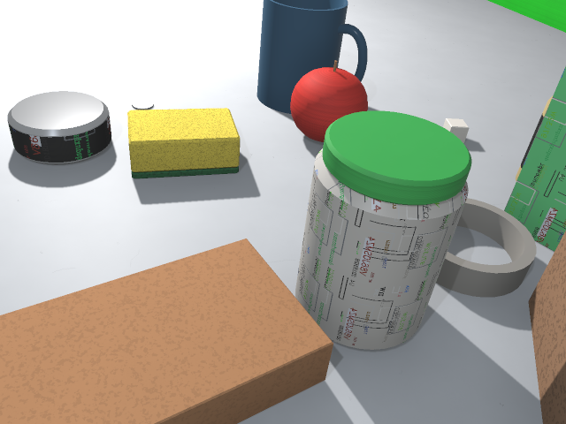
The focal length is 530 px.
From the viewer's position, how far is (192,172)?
469 mm

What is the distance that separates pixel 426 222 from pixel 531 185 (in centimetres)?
20.5

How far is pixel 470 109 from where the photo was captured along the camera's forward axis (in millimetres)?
647

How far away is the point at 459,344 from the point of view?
343 mm

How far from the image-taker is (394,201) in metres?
0.263

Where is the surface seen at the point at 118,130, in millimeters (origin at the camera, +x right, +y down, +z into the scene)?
(-163, -81, 525)

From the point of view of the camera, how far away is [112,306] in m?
0.297

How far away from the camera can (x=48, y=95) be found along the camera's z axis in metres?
0.494

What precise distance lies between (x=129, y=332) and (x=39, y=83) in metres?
0.419

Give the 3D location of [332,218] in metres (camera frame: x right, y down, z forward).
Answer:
(0.027, 0.004, 0.284)

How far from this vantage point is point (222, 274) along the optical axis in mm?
325

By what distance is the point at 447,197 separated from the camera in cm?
26.9

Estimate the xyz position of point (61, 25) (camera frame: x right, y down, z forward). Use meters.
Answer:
(-0.313, -0.264, 0.748)

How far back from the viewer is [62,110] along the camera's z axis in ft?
1.553

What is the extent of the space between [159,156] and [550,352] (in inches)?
12.84
